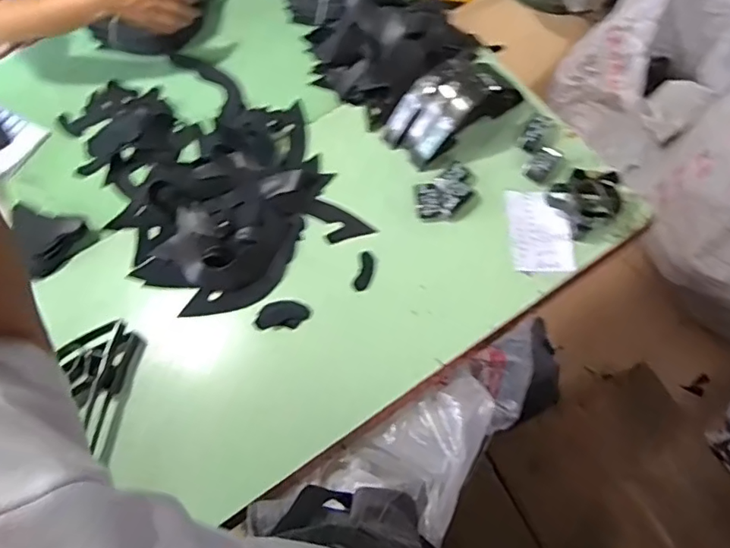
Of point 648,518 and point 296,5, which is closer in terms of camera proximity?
point 296,5

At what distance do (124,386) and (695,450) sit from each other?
4.400ft

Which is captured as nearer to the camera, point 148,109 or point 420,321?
point 420,321

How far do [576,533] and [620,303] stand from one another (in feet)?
2.174

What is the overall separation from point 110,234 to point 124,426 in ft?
1.137

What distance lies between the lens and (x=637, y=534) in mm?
1329

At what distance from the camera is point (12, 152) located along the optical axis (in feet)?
3.300

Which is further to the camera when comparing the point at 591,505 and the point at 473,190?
the point at 591,505

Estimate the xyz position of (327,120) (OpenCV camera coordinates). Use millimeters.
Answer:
(-73, -298, 1046)

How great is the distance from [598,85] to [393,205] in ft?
3.435

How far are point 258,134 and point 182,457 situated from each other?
1.921 feet

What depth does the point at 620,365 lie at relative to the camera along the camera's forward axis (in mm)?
1619

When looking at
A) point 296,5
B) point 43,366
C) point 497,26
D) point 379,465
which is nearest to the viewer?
point 43,366

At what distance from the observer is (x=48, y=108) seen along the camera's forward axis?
104.8 centimetres

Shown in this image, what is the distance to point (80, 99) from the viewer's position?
1.068 m

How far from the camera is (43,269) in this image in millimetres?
912

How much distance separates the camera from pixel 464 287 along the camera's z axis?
904 mm

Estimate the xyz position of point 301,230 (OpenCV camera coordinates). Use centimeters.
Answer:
(-11.1, -7.7, 94.8)

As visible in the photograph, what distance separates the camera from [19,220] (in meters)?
0.928

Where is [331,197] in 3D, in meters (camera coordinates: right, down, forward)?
(-0.061, -0.139, 0.980)

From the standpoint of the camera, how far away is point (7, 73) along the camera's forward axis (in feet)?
3.540

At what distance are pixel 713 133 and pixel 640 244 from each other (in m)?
0.342

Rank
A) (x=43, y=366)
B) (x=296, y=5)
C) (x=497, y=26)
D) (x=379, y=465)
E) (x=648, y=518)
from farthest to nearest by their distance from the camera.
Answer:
(x=497, y=26)
(x=648, y=518)
(x=296, y=5)
(x=379, y=465)
(x=43, y=366)
